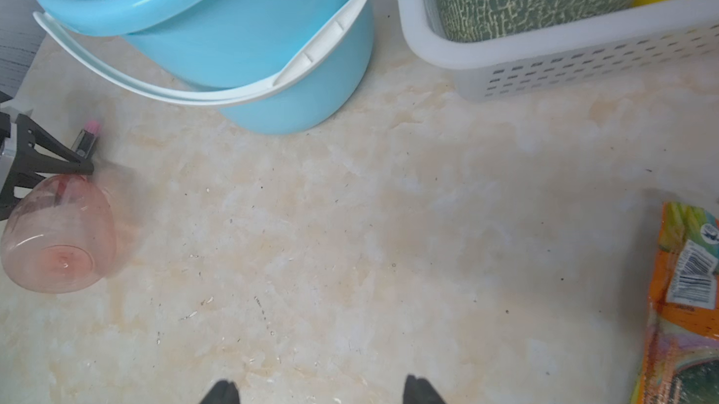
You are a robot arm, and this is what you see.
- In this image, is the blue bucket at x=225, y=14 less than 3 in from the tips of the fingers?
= no
